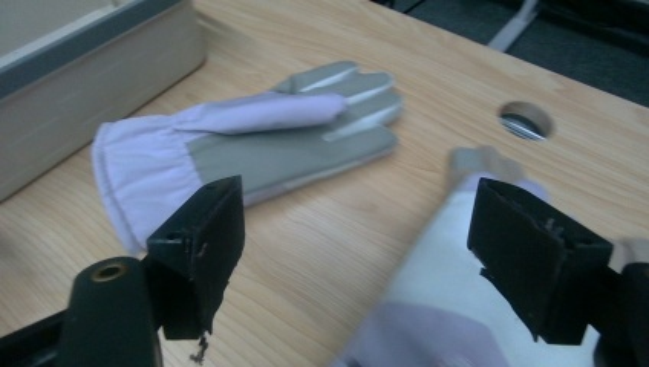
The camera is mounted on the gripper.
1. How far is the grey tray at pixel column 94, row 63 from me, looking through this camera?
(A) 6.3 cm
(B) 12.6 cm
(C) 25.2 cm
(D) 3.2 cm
(C)
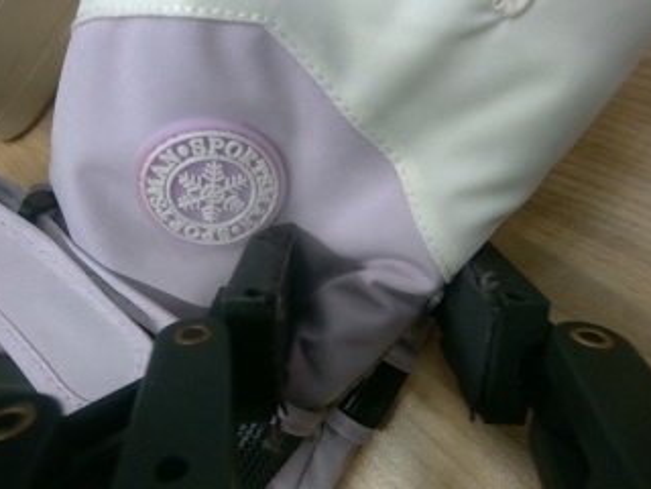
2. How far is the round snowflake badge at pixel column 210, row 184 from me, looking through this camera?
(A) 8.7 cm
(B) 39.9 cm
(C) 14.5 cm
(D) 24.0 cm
(A)
